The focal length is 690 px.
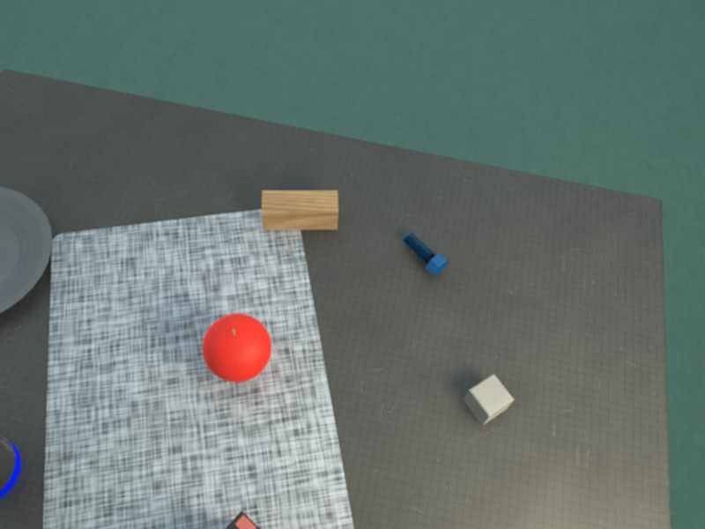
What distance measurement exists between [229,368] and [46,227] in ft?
0.991

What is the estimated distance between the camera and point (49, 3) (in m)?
2.290

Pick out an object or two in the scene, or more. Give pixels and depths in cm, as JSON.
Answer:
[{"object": "bolt", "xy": [426, 255], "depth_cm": 82.2}, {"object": "block", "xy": [300, 210], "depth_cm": 82.0}, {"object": "cube", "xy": [488, 398], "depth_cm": 71.9}]

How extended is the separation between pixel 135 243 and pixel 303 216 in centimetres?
20.6

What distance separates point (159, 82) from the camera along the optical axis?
214.0 cm

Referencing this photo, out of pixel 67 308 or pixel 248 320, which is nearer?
pixel 248 320

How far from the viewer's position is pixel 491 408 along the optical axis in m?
0.714

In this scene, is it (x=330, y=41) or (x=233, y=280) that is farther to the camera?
(x=330, y=41)

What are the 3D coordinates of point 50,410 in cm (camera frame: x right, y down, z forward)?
(-31.7, 15.3, 72.0)

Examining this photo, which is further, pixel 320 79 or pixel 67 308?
pixel 320 79

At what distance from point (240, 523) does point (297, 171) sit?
0.454 meters

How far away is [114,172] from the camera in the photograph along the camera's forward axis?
879mm

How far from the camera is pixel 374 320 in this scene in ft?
2.608

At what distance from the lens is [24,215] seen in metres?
0.823

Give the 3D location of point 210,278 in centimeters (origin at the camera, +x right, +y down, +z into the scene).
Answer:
(-16.8, 1.6, 80.9)

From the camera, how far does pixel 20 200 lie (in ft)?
2.721

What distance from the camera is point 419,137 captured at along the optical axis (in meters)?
2.087

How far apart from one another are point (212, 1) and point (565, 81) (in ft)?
3.982
